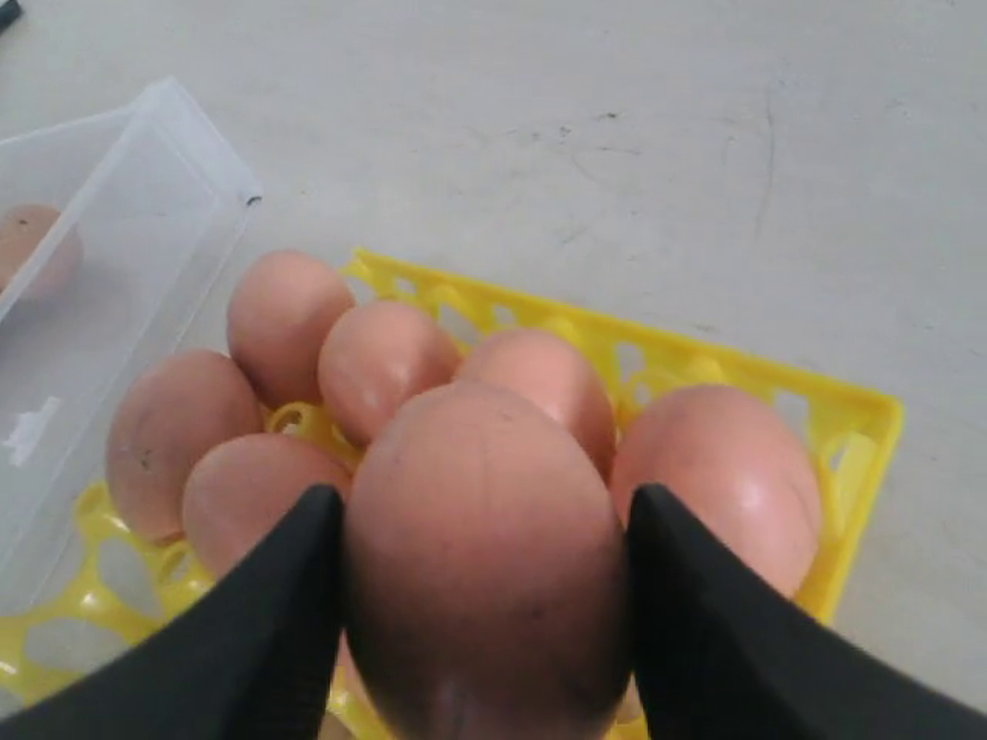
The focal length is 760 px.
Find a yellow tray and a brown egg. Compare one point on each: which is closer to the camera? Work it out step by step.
Yellow tray: pixel (848, 423), depth: about 19.2 cm
Brown egg: pixel (485, 558), depth: about 9.6 cm
Depths: 9.6 < 19.2
Closer to the camera: brown egg
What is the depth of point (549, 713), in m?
0.10
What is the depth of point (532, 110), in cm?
37.4
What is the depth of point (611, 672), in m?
0.10
